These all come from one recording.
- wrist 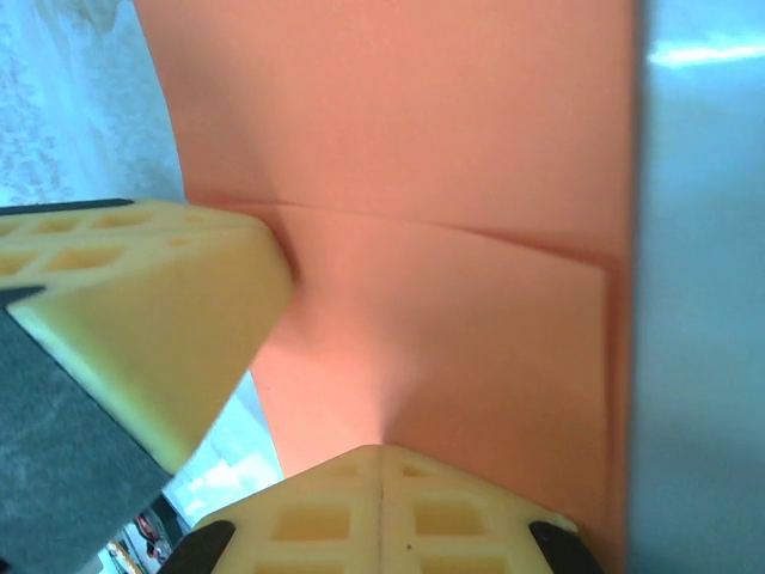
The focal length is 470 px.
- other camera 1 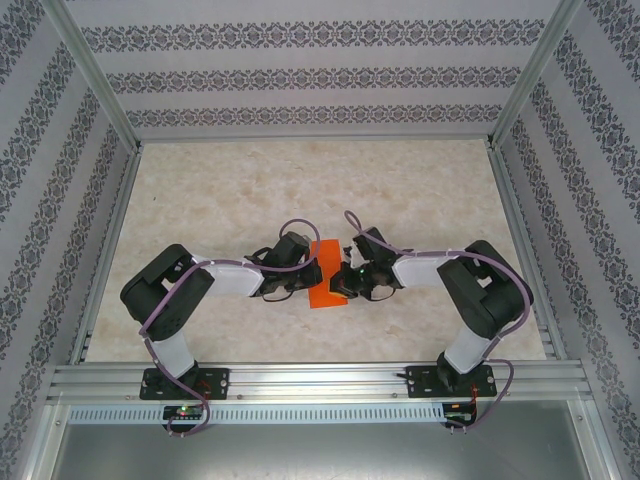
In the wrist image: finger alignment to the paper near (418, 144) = 0.004 metres right, 0.063 metres up.
